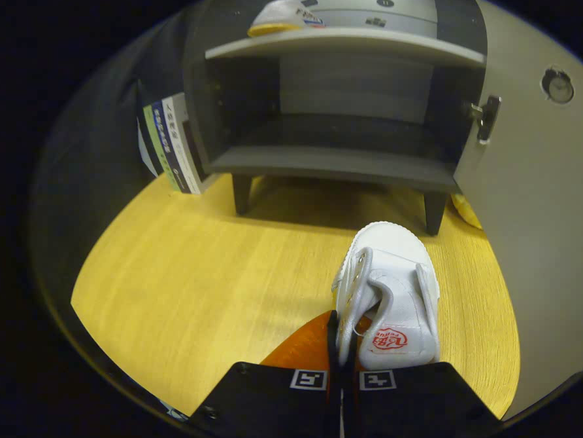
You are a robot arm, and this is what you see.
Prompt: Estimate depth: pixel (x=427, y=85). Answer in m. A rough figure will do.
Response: 0.30 m.

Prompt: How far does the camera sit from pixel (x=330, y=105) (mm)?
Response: 422 mm.

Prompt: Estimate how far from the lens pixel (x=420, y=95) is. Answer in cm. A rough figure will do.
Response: 33 cm.

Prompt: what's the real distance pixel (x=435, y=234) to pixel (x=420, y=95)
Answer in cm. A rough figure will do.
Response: 37 cm.

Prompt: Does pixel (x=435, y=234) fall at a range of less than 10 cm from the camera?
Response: No.

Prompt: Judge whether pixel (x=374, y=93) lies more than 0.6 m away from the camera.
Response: No.

